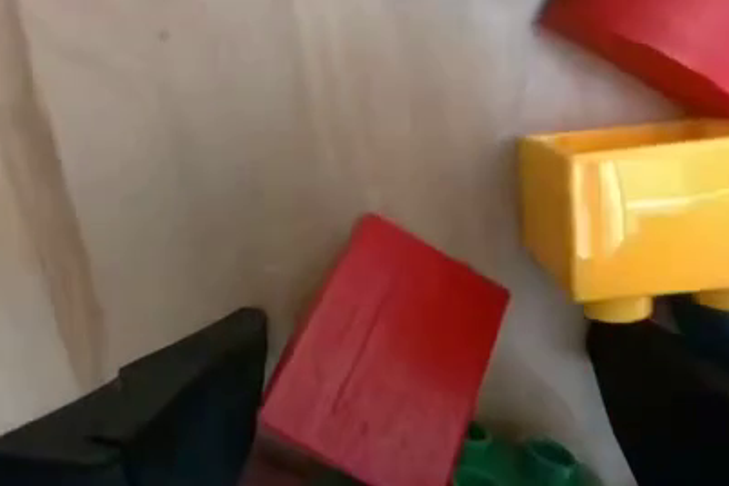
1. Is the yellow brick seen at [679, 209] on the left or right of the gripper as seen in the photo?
Right
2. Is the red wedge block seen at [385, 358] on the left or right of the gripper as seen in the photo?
Left
